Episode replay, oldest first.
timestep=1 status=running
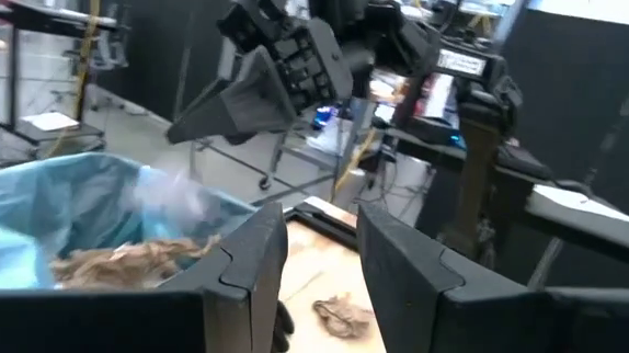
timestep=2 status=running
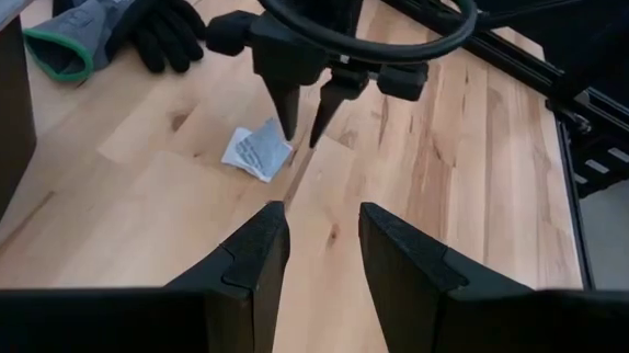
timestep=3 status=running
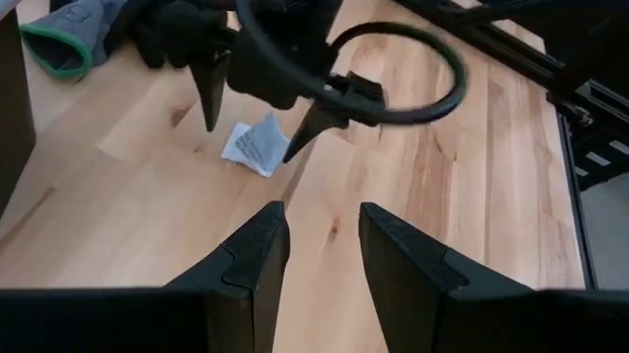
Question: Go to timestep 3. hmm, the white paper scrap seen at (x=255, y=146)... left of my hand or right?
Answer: left

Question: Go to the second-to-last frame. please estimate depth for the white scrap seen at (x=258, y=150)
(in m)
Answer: 0.36 metres

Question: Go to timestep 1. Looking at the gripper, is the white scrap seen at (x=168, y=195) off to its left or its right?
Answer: left

